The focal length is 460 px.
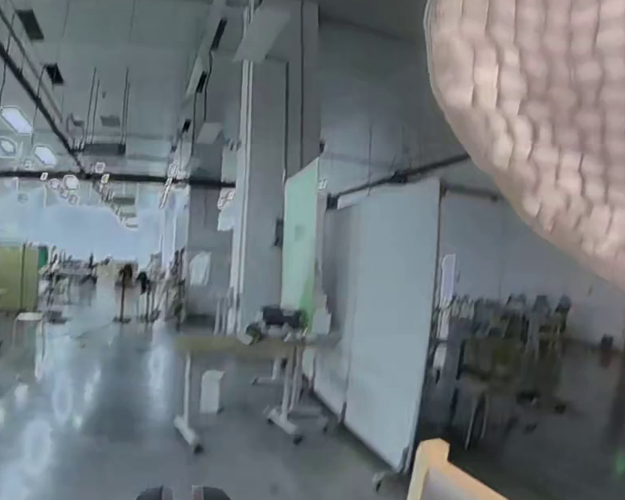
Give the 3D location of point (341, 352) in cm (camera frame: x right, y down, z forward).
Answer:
(25.4, 82.5, 369.6)

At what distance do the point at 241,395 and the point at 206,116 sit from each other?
4.997 m

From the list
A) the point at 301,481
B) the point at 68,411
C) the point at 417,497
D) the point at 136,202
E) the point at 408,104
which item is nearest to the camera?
the point at 417,497

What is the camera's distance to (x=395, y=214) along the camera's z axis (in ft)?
10.005

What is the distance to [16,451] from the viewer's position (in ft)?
7.181

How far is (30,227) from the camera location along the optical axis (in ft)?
20.460

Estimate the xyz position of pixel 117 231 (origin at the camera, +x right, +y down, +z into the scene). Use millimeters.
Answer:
(-3155, -338, 6958)

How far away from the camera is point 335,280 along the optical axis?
3.994 metres

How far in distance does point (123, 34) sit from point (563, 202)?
296.84 inches

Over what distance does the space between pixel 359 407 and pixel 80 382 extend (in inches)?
104.13

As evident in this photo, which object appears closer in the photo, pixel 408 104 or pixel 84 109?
pixel 84 109

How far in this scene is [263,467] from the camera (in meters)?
2.594

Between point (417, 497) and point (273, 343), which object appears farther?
point (273, 343)

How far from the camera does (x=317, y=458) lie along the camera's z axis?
280.1 cm

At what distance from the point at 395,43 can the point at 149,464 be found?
292.97 inches

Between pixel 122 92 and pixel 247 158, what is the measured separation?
11.239ft

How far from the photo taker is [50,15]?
5795 mm

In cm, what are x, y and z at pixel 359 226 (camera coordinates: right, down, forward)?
(37.4, -18.6, 359.2)

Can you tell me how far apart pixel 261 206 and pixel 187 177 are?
2013 millimetres

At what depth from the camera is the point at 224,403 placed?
3.824m

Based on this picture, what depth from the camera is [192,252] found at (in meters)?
7.269

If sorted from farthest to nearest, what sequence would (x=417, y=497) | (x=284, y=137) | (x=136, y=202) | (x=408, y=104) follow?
(x=408, y=104) > (x=136, y=202) > (x=284, y=137) > (x=417, y=497)

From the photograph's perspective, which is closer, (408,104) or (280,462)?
(280,462)
